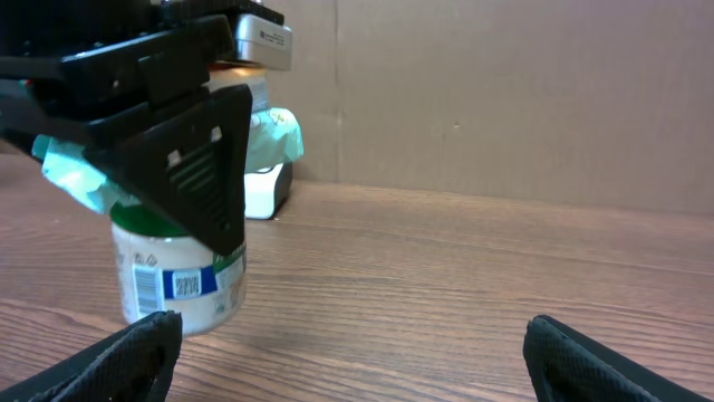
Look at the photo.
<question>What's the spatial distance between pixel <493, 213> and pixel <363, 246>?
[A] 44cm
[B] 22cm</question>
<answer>B</answer>
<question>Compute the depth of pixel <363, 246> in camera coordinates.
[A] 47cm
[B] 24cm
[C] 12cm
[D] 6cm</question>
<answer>A</answer>
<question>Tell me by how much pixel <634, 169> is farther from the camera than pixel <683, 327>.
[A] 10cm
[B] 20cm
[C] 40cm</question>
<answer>B</answer>
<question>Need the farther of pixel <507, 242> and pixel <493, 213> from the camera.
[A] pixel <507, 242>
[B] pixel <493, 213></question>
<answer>B</answer>
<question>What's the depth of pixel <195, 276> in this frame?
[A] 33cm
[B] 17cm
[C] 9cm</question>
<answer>B</answer>
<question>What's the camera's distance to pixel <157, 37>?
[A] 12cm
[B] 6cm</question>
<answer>A</answer>
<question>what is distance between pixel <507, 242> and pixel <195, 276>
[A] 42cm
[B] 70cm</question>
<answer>A</answer>
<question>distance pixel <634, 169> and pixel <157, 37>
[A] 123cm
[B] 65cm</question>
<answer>B</answer>
